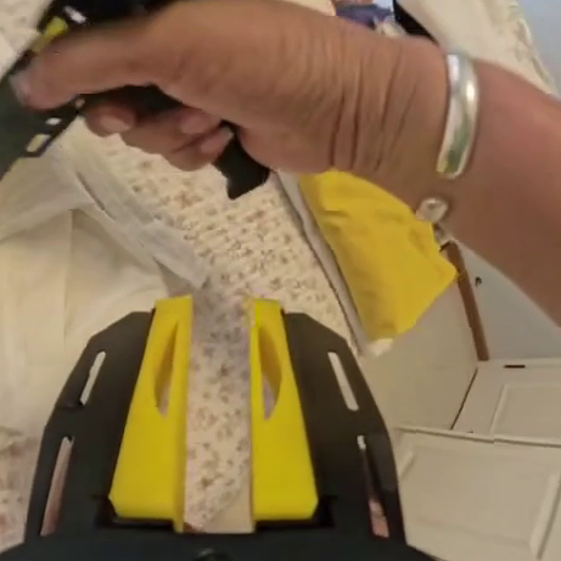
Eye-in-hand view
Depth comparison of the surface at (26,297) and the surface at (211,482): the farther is the surface at (211,482).
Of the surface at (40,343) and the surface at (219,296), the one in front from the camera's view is the surface at (40,343).
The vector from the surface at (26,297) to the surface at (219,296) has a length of 17.6 centimeters.
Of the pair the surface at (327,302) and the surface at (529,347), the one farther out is the surface at (529,347).
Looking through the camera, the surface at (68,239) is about 24.2 centimeters away.
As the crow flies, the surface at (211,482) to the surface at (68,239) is 25.6 centimeters.
